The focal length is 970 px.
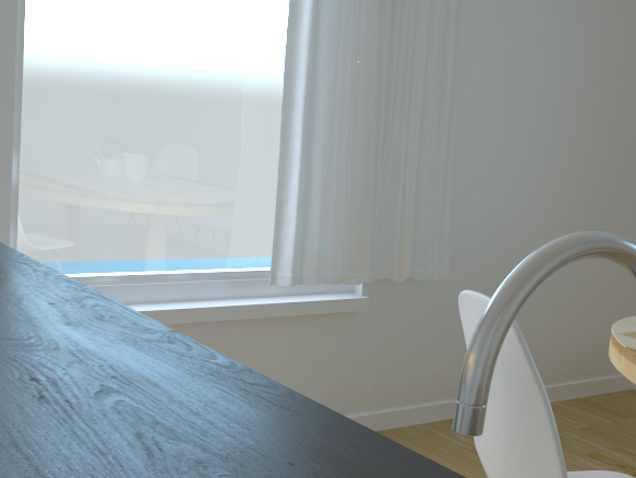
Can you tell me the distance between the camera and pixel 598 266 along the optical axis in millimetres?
4375

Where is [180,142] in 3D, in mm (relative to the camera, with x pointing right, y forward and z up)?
(-452, 3217, 319)

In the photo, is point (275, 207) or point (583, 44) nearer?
point (275, 207)

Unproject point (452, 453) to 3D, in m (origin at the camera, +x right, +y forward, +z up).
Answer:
(0.50, 3.56, -0.80)

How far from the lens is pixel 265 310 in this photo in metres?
3.33

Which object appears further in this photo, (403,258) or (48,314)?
(403,258)

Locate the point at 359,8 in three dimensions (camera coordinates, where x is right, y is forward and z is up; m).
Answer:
(0.14, 3.33, 0.79)

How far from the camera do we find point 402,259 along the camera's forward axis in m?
3.57

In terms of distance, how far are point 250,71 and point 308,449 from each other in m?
2.69

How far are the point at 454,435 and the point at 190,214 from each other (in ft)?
4.51

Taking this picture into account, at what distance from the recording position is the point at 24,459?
0.69 m

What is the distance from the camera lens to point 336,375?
11.9 ft

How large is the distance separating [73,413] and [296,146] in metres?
2.53

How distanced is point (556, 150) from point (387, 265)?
1060mm

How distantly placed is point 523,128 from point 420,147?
639mm

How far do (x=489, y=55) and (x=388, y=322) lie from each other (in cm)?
113

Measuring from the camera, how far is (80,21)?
9.75 ft

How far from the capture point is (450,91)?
3.61m

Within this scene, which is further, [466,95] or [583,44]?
[583,44]

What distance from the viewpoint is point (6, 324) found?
1.08 m

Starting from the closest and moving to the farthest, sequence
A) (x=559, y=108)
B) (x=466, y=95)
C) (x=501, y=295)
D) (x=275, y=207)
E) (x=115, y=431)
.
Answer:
(x=501, y=295)
(x=115, y=431)
(x=275, y=207)
(x=466, y=95)
(x=559, y=108)

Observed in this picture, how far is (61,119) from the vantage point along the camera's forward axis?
2.98 m

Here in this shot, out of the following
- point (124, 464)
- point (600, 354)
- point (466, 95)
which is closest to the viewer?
point (124, 464)
